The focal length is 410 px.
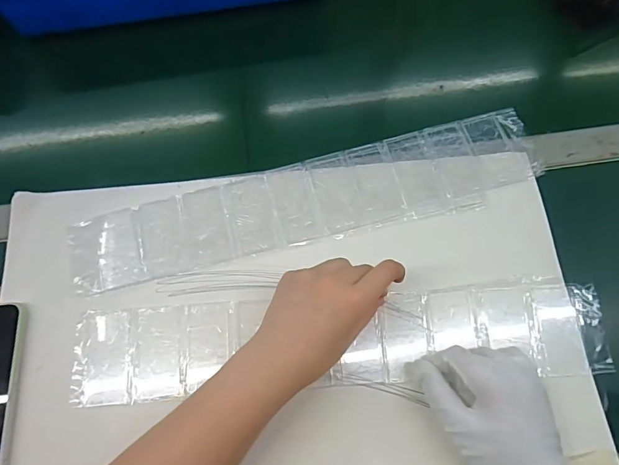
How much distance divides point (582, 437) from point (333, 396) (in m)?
0.217

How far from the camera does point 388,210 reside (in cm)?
42.1

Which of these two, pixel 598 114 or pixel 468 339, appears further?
pixel 598 114

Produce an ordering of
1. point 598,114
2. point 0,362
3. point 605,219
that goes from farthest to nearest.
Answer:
point 598,114
point 605,219
point 0,362

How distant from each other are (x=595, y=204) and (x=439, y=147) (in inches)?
6.64

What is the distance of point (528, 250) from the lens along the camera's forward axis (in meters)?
0.409

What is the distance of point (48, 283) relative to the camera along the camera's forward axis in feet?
1.304

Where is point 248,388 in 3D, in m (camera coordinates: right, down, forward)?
(-0.045, 0.115, 0.300)

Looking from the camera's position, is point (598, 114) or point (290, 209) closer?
point (290, 209)

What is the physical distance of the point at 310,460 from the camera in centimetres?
34.7

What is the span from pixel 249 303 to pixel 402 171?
0.690ft

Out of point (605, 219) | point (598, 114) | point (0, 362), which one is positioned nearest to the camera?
point (0, 362)

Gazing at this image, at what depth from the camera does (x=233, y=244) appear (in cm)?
41.1

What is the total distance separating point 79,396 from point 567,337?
452 mm

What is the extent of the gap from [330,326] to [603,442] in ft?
0.867

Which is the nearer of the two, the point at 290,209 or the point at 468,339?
the point at 468,339

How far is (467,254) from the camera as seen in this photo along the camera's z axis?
0.408 metres

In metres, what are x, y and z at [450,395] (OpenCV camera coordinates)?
(0.114, 0.131, 0.328)

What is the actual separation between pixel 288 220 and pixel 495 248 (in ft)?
0.694

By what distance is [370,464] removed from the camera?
1.126 ft

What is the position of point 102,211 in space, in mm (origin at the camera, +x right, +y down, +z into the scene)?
(-214, -22, 420)

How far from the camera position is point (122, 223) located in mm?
416

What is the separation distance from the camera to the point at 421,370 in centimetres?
34.6
